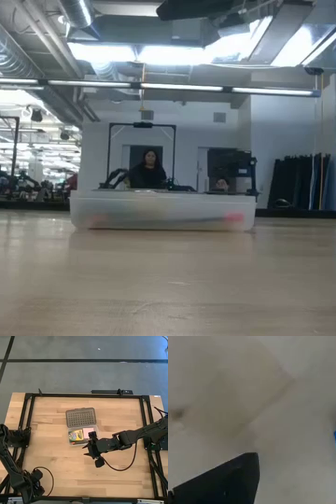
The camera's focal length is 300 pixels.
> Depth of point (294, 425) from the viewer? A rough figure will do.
12 centimeters.
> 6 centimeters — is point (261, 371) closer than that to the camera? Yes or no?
No.
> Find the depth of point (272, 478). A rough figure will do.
13 centimeters.
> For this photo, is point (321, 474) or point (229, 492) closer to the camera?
Point (229, 492).
